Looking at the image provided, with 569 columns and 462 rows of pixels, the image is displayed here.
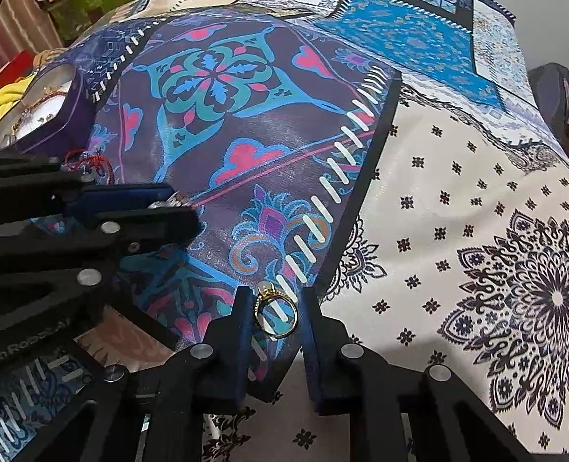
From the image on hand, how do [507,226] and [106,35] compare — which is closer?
[507,226]

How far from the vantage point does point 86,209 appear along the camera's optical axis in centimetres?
10.4

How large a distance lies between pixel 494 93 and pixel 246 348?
40.6 cm

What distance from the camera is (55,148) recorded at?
0.141 metres

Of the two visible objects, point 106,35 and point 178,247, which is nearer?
point 178,247

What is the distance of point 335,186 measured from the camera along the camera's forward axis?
0.136 meters

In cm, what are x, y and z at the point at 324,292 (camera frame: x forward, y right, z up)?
(12.6, 1.8, -2.7)

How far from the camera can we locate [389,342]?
0.104m

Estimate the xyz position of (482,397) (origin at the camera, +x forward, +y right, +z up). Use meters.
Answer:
(0.068, 0.067, -0.056)

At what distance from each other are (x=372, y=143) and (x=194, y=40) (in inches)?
5.97

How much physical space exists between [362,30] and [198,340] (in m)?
0.413

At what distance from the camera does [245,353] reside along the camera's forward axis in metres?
0.081

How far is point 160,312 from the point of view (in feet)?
0.389

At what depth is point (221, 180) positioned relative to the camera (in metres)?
0.142

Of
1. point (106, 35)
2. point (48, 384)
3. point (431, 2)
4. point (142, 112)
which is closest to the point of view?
point (48, 384)

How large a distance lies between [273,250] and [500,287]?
0.105 metres

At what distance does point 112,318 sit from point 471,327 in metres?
0.156

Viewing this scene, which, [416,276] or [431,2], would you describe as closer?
[416,276]

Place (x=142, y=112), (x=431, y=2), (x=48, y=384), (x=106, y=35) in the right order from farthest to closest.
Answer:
(x=431, y=2)
(x=106, y=35)
(x=142, y=112)
(x=48, y=384)

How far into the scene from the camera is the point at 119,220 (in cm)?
9.9

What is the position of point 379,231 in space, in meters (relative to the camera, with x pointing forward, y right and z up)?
(0.131, 0.045, 0.000)

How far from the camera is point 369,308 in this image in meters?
0.118

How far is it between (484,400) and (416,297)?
56 millimetres
